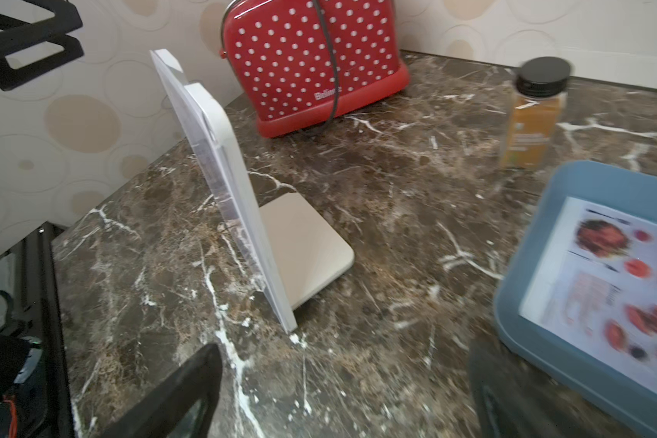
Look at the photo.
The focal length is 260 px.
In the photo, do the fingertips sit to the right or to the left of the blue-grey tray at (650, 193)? left
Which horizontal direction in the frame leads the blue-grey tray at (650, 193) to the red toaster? left
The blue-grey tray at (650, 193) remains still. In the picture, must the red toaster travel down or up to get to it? down
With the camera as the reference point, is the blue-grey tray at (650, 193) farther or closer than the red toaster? closer
